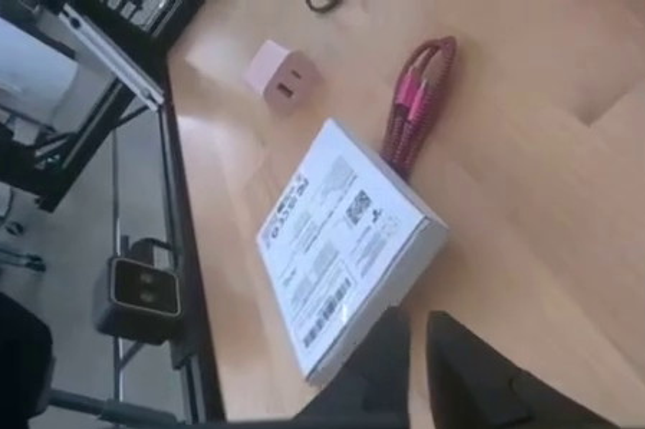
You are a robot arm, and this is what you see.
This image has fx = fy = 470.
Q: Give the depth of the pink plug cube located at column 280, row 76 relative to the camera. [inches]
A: 12.6 in.
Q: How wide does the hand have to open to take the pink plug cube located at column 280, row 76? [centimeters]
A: It measures about 4.9 cm.
